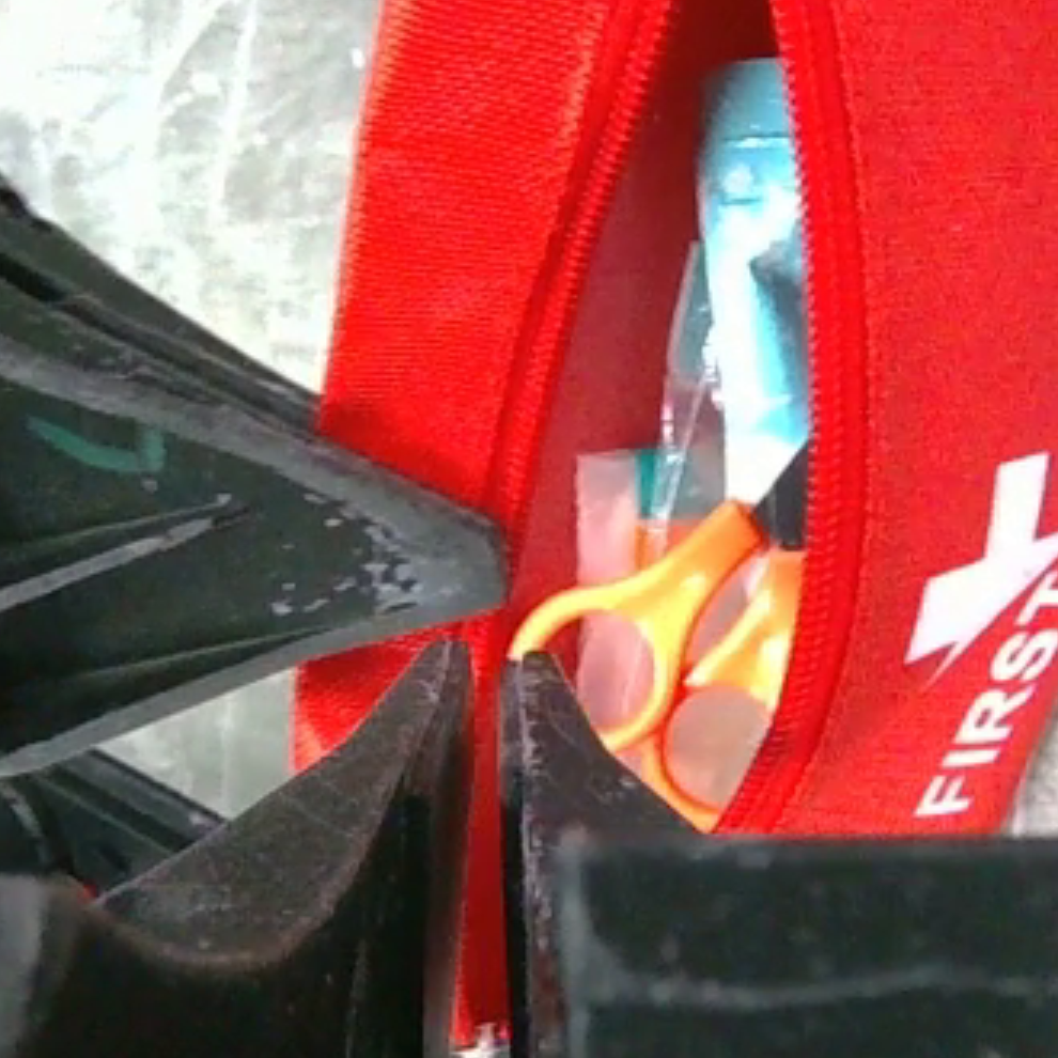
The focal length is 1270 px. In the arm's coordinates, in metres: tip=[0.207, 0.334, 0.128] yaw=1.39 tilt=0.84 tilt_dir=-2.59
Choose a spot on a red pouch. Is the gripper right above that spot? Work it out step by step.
Red pouch: pixel (1001, 20)
Going straight down, the gripper lands at: (625, 599)
Offset right in the image ≈ 0.040 m
Offset up in the image ≈ 0.072 m
Image right, in the arm's axes = (cos(yaw), sin(yaw)) = (cos(1.39), sin(1.39)) = (0.180, 0.984)
Image up, in the arm's axes = (-sin(yaw), cos(yaw)) = (-0.984, 0.180)
Move = offset right × image right + offset up × image up = 0.040 × (0.180, 0.984) + 0.072 × (-0.984, 0.180) = (-0.064, 0.052) m
Goal = tip + move = (0.207, 0.334) + (-0.064, 0.052) = (0.143, 0.386) m
Distance to move = √((-0.064)² + 0.052²) = 0.082 m
Lined up (within 0.02 m)? 0.082 ≥ 0.02, so no
